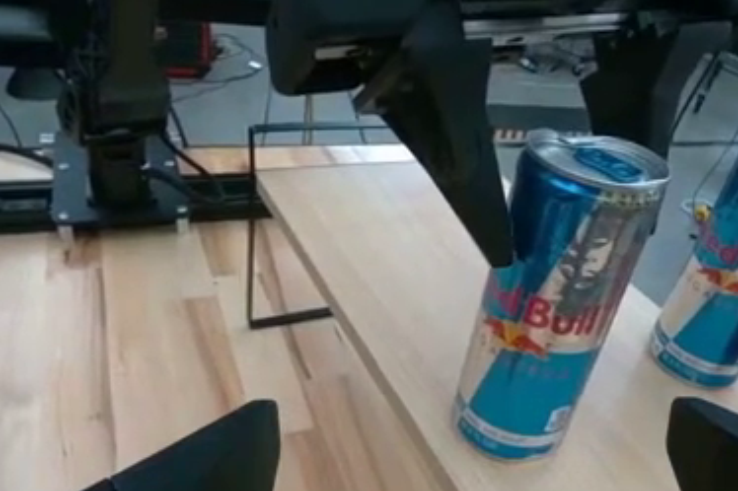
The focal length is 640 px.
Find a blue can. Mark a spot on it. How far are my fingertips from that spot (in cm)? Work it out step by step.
Where the fingertips would meet: at (482, 421), depth ≈ 10.9 cm
Blue can: at (555, 296), depth ≈ 23.1 cm
Forward = object depth - fingertip depth = 23.1 - 10.9 = 12.2 cm
Right of the fingertips ≈ 3.8 cm
Down from the fingertips ≈ -2.4 cm
Distance = √(forward² + right² + down²) = √(12.2² + 3.8² + (-2.4)²) = 13.0 cm
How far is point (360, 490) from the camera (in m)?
0.438
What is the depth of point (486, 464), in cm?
28.1
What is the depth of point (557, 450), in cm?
29.5
